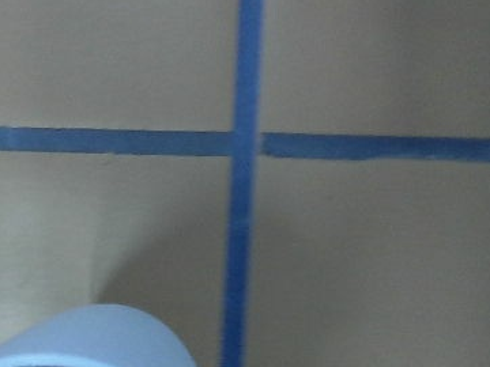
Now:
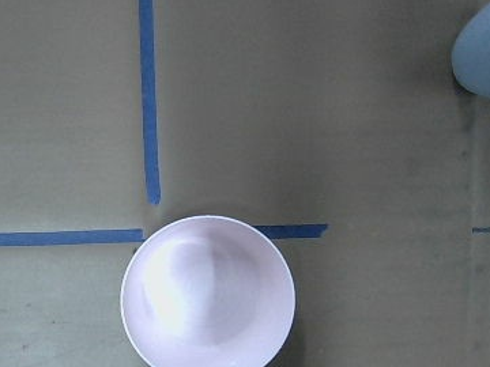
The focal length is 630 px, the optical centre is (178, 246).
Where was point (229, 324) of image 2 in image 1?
out of view
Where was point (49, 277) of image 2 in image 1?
out of view
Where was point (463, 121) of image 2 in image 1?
out of view
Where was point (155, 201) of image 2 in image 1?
out of view
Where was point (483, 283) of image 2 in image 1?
out of view
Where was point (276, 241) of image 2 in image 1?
out of view
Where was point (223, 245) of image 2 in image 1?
out of view
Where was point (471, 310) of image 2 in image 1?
out of view
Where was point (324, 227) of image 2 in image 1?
out of view
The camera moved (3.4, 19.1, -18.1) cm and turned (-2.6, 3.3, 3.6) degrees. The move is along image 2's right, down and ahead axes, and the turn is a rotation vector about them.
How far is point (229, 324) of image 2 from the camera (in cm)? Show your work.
Same point in image 1: out of view, so can't triangulate
Estimated depth: about 47.2 cm
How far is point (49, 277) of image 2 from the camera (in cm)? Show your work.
Same point in image 1: out of view, so can't triangulate
Estimated depth: about 47.3 cm
